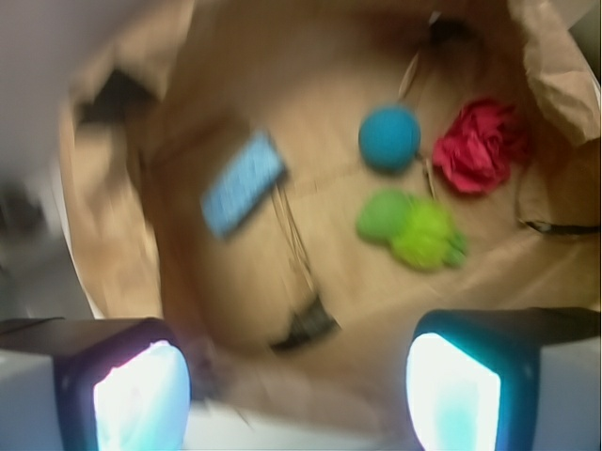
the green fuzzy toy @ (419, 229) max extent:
2.9 in
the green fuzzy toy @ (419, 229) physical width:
1.7 in
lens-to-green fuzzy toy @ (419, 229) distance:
7.5 in
